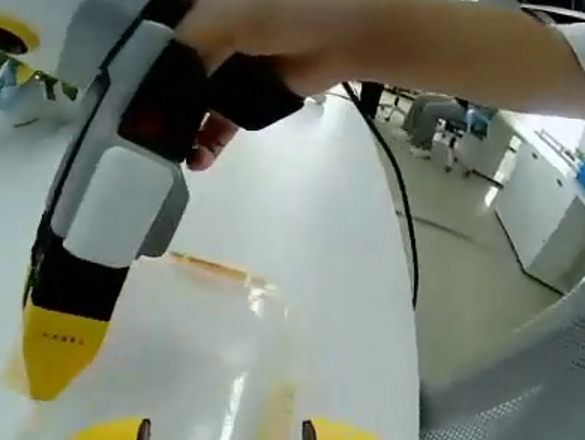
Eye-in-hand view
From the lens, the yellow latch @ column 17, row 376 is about 148 millimeters away.
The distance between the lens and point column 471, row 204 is 2450 millimeters.
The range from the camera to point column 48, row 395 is 69 millimeters.
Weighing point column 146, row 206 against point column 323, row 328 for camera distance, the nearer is point column 146, row 206.
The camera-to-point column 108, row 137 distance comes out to 63 millimeters.
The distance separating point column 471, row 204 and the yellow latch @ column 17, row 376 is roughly 2920 millimeters.
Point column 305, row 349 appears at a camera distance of 234 millimeters.
